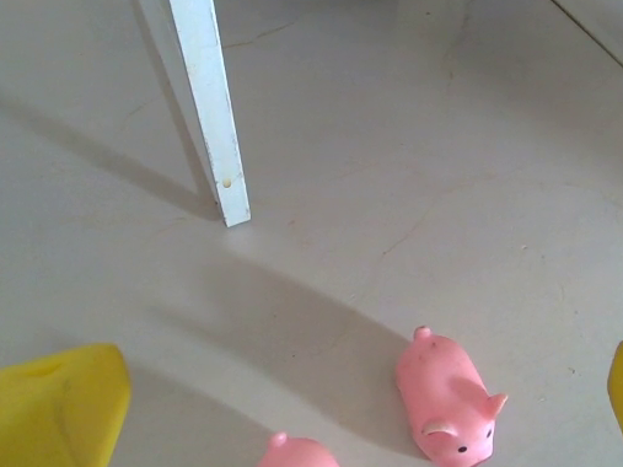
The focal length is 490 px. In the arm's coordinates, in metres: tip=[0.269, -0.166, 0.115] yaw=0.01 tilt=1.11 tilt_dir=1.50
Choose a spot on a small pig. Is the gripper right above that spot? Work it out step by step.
Small pig: at (452, 412)
Spot straight below the gripper: (333, 445)
Offset right in the picture: about 0.039 m
Offset up in the picture: about 0.010 m
Picture right, in the arm's axes = (cos(yaw), sin(yaw)) = (cos(0.01), sin(0.01)) = (1.000, 0.010)
Picture up, in the arm's axes = (-sin(yaw), cos(yaw)) = (-0.010, 1.000)
Move = offset right * picture right + offset up * picture up = 0.039 * (1.000, 0.010) + 0.010 * (-0.010, 1.000) = (0.039, 0.010) m
Goal = tip + move = (0.269, -0.166) + (0.039, 0.010) = (0.308, -0.156) m
Distance to move = sqrt(0.039^2 + 0.010^2) = 0.040 m
Lined up (within 0.02 m)? 0.040 >= 0.02, so no
